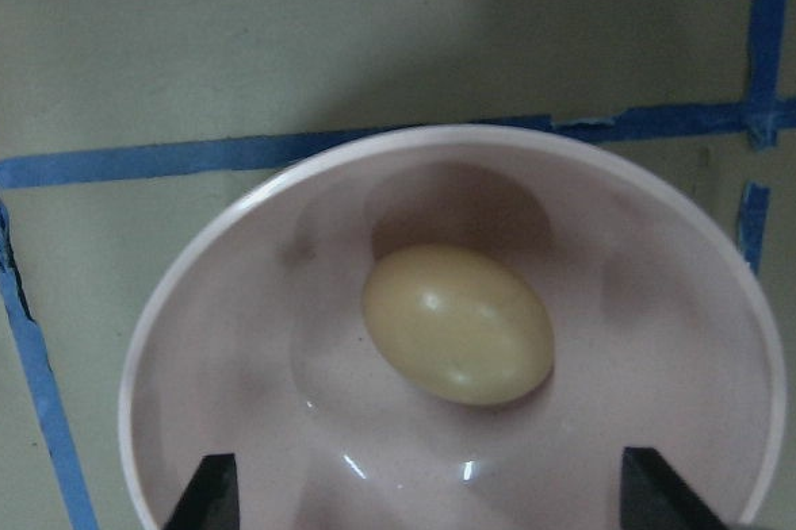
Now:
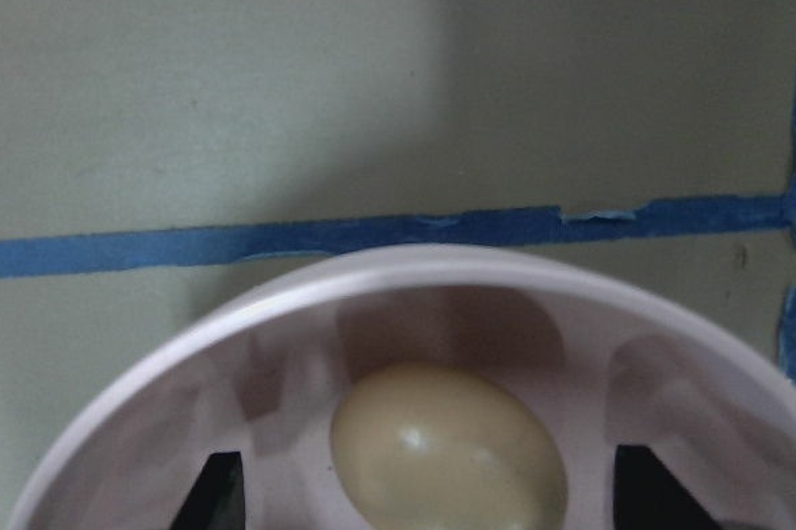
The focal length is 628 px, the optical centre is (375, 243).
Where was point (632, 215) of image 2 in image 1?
[612, 121]
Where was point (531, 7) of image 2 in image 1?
out of view
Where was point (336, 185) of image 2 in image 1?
[363, 99]
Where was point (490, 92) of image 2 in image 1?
[491, 17]
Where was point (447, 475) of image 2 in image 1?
[456, 325]
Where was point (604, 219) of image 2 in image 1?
[588, 125]
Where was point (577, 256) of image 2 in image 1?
hidden
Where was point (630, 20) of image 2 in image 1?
out of view
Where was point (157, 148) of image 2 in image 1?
[216, 69]
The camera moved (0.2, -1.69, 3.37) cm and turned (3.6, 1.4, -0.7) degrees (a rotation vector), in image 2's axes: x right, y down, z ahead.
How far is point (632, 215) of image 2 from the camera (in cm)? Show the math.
Match in image 1: (612, 121)
Lens distortion: small
Corrected for the turn = (612, 121) rotated by (-3.6, -1.4, 0.7) degrees = (594, 165)
Disparity in y = 165 - 215 = -50 px
Pixels from centre = 165 - 243 = -78 px
Depth = (focal length * move down - pixels from centre * move ahead) / disparity = (628 * (-1.69) - (-78) * 3.37) / (-50) = (-1061.32 - (-262.86)) / (-50) = -798.46 / (-50) = 16.0 cm
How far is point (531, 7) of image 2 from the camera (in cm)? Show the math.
Match in image 1: out of view, so can't triangulate
Depth by eye ~ 14.5 cm
